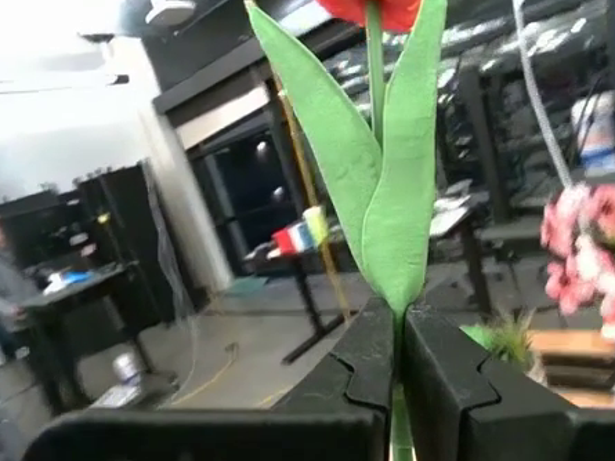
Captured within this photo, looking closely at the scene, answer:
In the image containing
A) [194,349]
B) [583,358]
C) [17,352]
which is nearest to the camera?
[583,358]

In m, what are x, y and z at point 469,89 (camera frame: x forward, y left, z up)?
(1.014, -0.379, 0.331)

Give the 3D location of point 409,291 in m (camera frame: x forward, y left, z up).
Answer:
(0.098, -0.023, -0.014)

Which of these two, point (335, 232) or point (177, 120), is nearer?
point (335, 232)

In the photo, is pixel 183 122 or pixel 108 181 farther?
pixel 183 122

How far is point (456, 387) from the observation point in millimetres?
62

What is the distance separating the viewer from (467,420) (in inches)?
2.25

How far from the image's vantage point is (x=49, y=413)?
125.05 inches

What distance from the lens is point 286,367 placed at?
2995 mm

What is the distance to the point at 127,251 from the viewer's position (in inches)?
123.45

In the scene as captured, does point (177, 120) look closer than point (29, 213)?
No

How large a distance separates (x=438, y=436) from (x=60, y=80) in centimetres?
436.5

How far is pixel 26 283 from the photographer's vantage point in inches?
114.71

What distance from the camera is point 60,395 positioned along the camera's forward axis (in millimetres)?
3150

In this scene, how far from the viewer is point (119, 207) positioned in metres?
4.09

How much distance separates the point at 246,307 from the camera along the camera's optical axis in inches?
177.13

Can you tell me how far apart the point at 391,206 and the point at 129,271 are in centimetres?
317.3

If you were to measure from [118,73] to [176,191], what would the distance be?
1.20 meters

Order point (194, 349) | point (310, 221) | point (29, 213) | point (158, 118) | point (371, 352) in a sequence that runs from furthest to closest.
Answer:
1. point (158, 118)
2. point (194, 349)
3. point (29, 213)
4. point (310, 221)
5. point (371, 352)

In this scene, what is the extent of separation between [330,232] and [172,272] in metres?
2.30

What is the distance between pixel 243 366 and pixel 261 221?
5.845ft

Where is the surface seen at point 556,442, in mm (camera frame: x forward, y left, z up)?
(36, -21, -18)

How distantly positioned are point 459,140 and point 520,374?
11.199 ft
